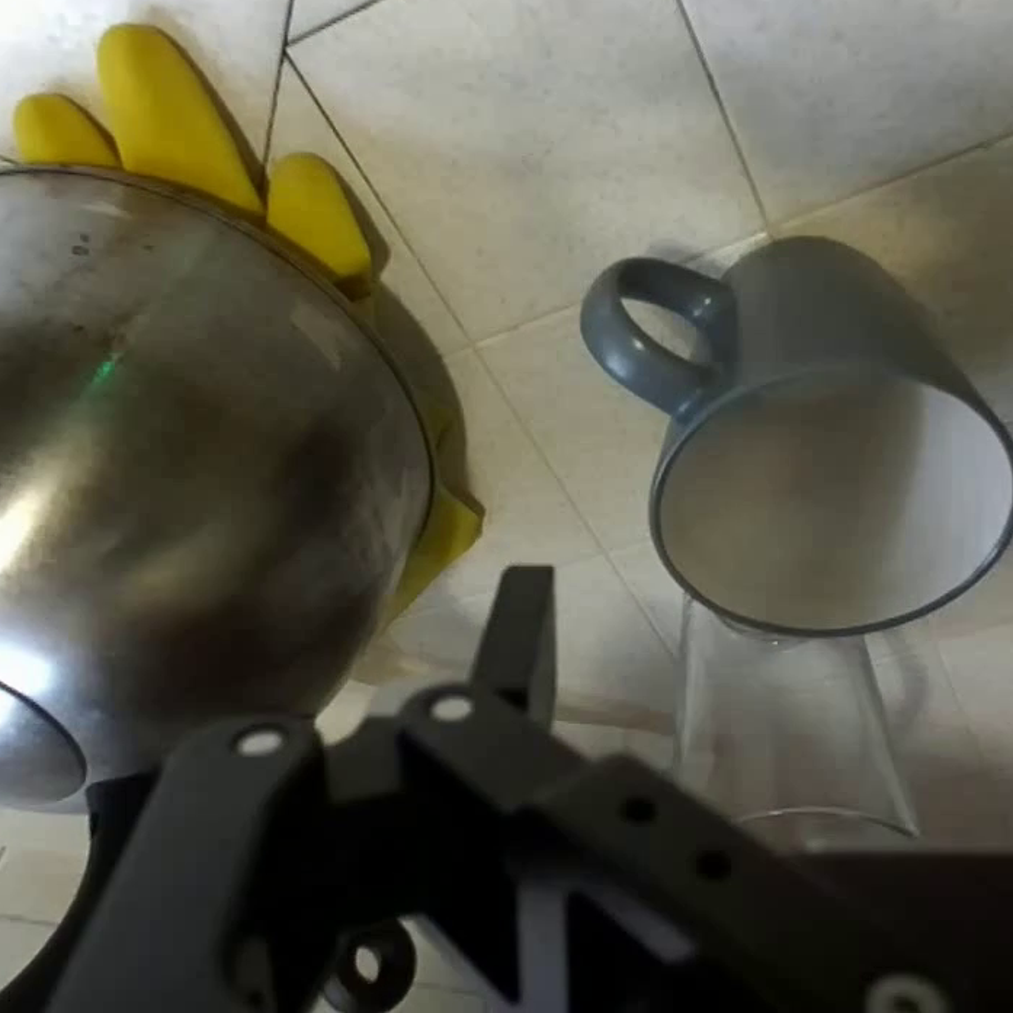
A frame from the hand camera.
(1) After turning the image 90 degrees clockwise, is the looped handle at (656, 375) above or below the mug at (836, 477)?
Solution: above
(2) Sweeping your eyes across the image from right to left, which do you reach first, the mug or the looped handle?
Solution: the mug
